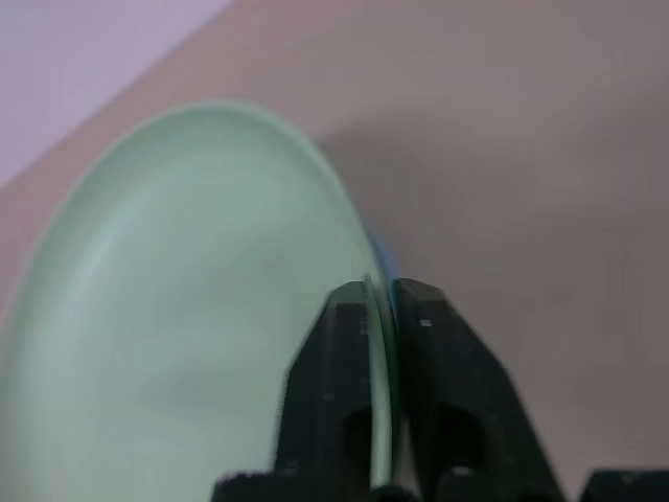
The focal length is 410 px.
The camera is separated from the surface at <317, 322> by 3.1 inches.
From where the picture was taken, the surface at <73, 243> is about 7.3 inches away.
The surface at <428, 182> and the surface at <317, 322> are 4.4 inches apart.
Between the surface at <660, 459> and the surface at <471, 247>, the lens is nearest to the surface at <660, 459>.
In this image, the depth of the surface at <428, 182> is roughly 6.8 inches.
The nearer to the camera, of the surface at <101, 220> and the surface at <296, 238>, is the surface at <296, 238>.
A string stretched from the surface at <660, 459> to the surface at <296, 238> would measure 4.7 inches.
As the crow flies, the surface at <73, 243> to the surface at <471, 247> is 6.8 inches.
